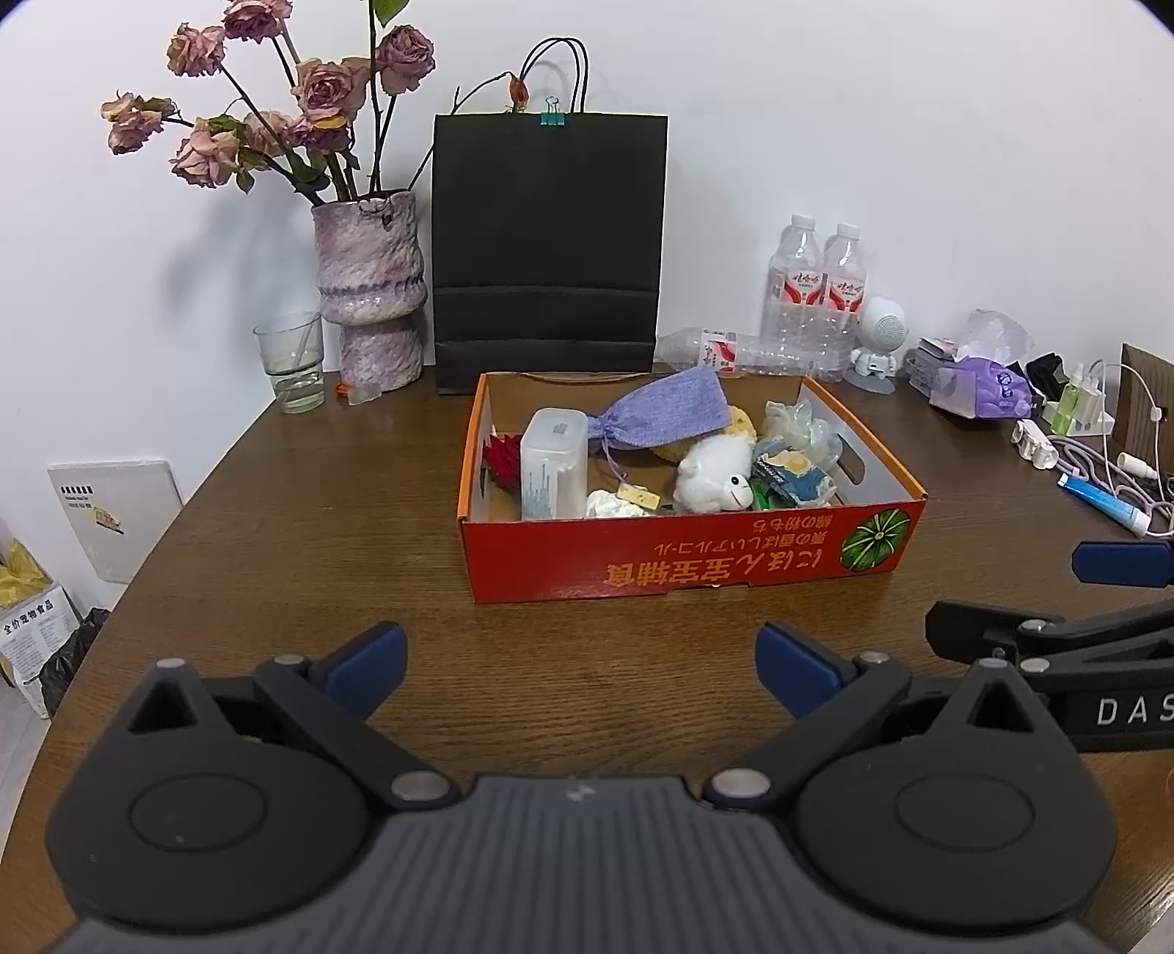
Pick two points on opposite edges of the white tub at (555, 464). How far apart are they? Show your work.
True size ≈ 4.6 cm
Opposite edges: (520, 464), (587, 464)
Size in pixels = 587 - 520 = 67 px
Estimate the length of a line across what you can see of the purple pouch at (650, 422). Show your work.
True size ≈ 12.2 cm
Opposite edges: (601, 448), (721, 387)
Size in pixels = √((721 - 601)² + (448 - 387)²) = 135 px
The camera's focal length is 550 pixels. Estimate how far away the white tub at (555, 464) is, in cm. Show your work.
Depth = focal length · true size / size in pixels = 550 · 4.6 / 67 = 37.8 cm
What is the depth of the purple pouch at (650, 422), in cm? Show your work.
Depth = focal length · true size / size in pixels = 550 · 12.2 / 135 = 49.7 cm
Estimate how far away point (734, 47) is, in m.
0.51
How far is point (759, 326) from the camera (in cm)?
73.4
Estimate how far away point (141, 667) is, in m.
0.28
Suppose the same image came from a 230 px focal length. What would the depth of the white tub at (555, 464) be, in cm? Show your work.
Depth = focal length · true size / size in pixels = 230 · 4.6 / 67 = 15.8 cm
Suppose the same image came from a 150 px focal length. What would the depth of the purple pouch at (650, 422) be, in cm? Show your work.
Depth = focal length · true size / size in pixels = 150 · 12.2 / 135 = 13.6 cm
